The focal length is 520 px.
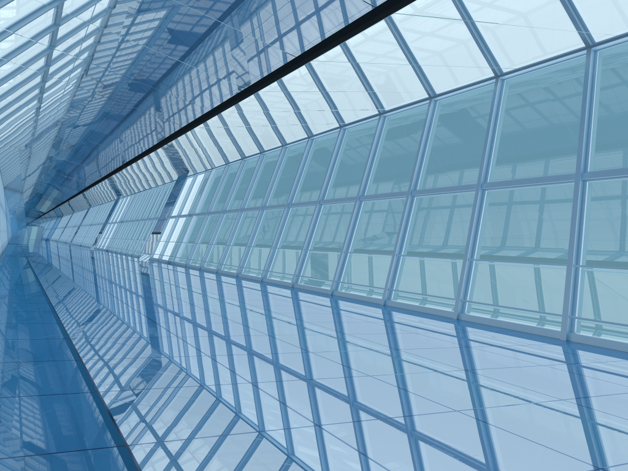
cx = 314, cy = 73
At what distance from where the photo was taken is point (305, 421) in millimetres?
2887

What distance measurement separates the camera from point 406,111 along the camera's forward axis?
164 feet

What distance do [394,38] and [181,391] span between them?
487 centimetres

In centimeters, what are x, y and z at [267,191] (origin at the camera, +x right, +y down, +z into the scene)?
(-163, 409, 1808)

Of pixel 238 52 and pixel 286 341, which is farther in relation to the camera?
pixel 238 52

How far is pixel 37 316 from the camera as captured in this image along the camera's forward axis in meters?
6.00

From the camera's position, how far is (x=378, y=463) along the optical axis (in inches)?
93.1

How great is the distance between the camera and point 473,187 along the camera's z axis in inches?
380

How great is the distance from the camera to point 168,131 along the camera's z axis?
13.3 m

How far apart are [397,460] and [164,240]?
77.5ft

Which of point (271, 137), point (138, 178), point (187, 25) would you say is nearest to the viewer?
point (187, 25)

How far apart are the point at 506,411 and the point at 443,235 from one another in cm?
4680

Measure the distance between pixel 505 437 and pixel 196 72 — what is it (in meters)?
7.21

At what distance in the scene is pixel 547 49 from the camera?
8.65 meters

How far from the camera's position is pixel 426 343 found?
586cm

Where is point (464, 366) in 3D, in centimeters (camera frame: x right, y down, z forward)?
(136, 265, 469)

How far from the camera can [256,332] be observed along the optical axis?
231 inches

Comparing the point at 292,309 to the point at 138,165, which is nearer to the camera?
the point at 292,309

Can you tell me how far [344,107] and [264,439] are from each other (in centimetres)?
957

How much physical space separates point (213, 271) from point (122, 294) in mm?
10427

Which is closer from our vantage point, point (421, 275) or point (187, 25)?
point (187, 25)

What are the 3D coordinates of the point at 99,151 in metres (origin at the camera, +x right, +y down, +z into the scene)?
(-7.56, 2.75, 18.26)

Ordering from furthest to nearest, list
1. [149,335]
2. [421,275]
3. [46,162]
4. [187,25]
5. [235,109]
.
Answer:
1. [421,275]
2. [46,162]
3. [235,109]
4. [187,25]
5. [149,335]
